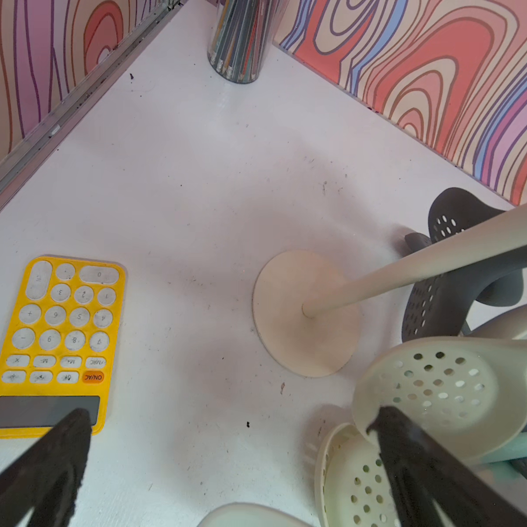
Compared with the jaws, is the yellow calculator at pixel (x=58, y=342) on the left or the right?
Left

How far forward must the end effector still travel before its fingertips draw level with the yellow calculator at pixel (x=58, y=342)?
13.1 centimetres

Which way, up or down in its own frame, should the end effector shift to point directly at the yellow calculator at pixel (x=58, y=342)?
Down

